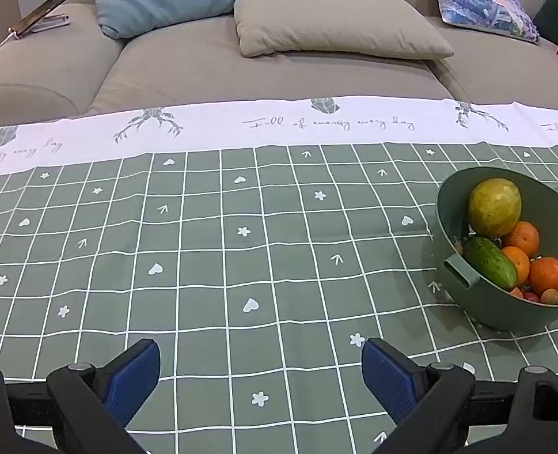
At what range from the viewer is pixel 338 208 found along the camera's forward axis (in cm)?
50.7

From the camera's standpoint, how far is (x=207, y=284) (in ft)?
1.385

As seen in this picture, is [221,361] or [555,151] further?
[555,151]

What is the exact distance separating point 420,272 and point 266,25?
61.6 centimetres

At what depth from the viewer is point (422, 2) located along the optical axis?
120.3cm

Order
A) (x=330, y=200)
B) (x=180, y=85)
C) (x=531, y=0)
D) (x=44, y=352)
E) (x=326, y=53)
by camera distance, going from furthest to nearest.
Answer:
1. (x=531, y=0)
2. (x=326, y=53)
3. (x=180, y=85)
4. (x=330, y=200)
5. (x=44, y=352)

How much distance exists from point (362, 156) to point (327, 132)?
0.078m

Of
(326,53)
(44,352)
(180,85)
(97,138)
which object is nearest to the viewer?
(44,352)

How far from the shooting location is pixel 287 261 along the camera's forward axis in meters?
0.447

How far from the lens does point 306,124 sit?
65.5 centimetres

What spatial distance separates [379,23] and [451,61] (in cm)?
20.4

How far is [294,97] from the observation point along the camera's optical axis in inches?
28.83

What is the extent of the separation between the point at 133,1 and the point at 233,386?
1.003m

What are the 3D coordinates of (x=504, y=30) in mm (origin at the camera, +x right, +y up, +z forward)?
(662, 576, 1034)

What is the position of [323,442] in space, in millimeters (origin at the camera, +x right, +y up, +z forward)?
(37, -168, 306)

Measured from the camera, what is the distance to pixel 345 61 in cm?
82.6

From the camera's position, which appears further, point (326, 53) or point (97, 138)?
point (326, 53)

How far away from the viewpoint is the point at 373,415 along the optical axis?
1.065 ft

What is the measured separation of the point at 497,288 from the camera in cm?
32.3

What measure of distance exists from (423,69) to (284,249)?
62.0 centimetres

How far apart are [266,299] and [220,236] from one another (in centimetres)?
9.9

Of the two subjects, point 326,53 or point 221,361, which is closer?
point 221,361

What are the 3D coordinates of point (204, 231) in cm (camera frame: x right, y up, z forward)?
(-8.3, -0.5, 47.6)
